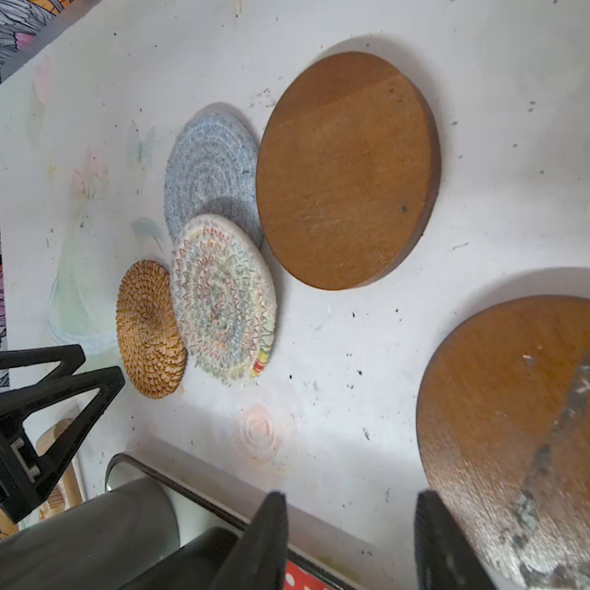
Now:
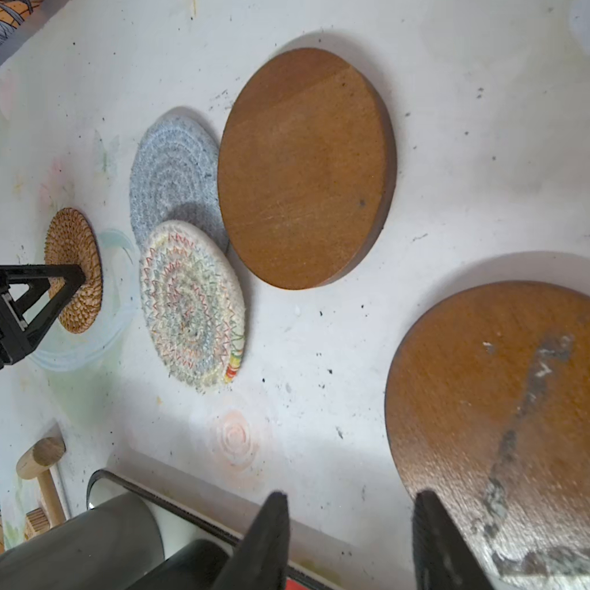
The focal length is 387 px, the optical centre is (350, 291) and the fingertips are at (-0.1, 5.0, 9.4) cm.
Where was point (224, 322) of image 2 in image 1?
[255, 318]
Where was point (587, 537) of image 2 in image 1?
out of view
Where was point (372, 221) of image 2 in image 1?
[413, 227]
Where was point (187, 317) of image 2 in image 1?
[217, 310]
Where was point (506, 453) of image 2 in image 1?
[540, 466]
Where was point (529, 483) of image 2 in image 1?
[563, 498]
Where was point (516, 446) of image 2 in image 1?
[551, 460]
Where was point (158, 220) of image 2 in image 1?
[192, 213]
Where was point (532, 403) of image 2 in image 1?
[570, 419]
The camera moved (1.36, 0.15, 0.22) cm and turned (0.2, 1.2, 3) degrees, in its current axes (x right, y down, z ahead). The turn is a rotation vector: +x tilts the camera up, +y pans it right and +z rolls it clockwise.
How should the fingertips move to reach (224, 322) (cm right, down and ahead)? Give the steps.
In image 1: (255, 318)
Lens distortion: small
Without the rotation = (255, 318) rotated by (-0.2, -1.2, -3) degrees = (248, 325)
Shift in x = 248 - 224 = 24 px
Pixels from centre = 248 - 350 = -102 px
Depth = (focal length * move right - pixels from centre * move ahead) / shift = (387 * 1.36 - (-102) * 0.22) / 24 = (526.32 - (-22.44)) / 24 = 548.76 / 24 = 22.9 cm
Right of the camera = (x - centre x) * depth / focal length = (224 - 350) * 22.9 / 387 = -7.5 cm
Down from the camera = (y - centre y) * depth / focal length = (322 - 291) * 22.9 / 387 = 1.8 cm
Offset = (right, down, depth) - fingertips = (-7.5, 1.8, 22.9) - (-0.1, 5.0, 9.4) = (-7.4, -3.2, 13.5) cm
Is that point where the fingertips would close? no
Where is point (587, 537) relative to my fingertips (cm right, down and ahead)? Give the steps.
In image 1: out of view, so can't triangulate
Depth ≈ 13.5 cm
Right of the camera ≈ 8.3 cm
Down from the camera ≈ 8.0 cm
Offset = (right, down, depth) - fingertips = (8.3, 8.0, 13.5) - (-0.1, 5.0, 9.4) = (8.4, 3.0, 4.1) cm
Is that point where the fingertips would close? no
